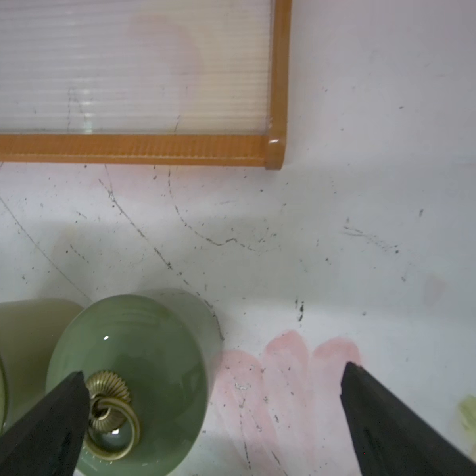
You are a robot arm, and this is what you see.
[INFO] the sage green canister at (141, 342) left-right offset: Left by 30 millimeters.
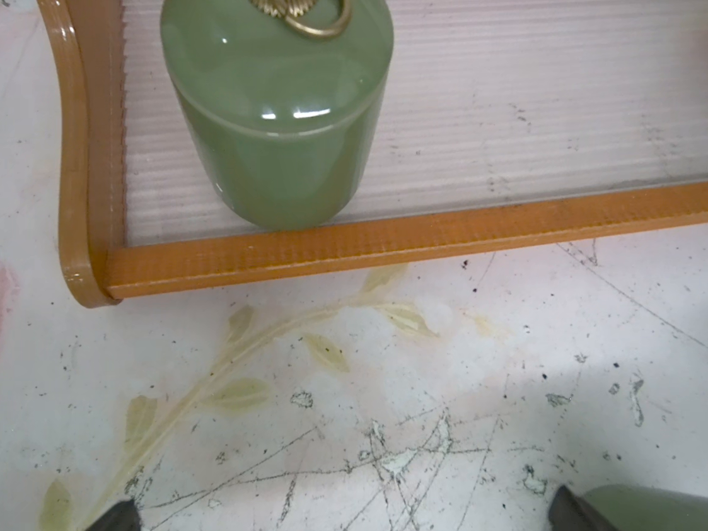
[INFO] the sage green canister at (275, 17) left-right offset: Left by 21 millimeters.
